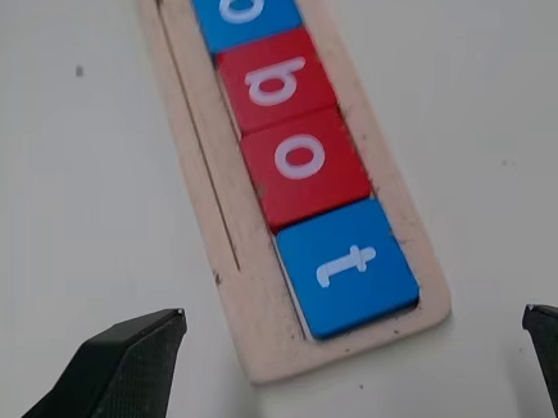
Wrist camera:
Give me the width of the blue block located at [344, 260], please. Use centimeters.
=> 3.0 centimeters
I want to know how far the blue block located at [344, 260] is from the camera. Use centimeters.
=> 13.6 centimeters
